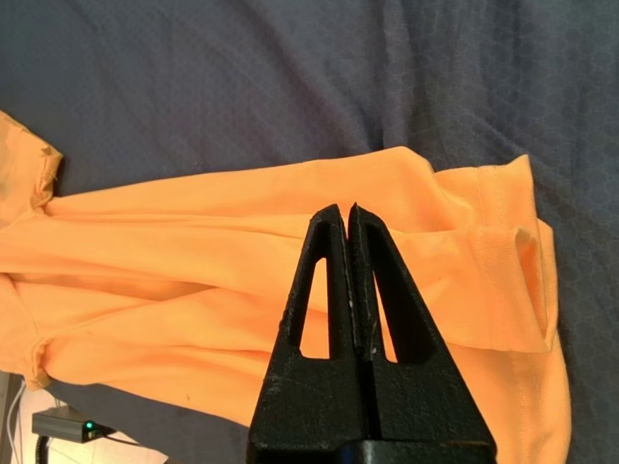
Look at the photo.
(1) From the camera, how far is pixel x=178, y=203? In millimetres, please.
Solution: 328 mm
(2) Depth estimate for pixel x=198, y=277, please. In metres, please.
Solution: 0.297 m
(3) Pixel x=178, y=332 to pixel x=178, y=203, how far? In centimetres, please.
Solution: 9.1 cm
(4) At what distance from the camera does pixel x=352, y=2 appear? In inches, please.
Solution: 12.2 in
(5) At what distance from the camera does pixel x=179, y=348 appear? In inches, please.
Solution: 12.2 in
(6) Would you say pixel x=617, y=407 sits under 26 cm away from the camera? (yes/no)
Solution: Yes
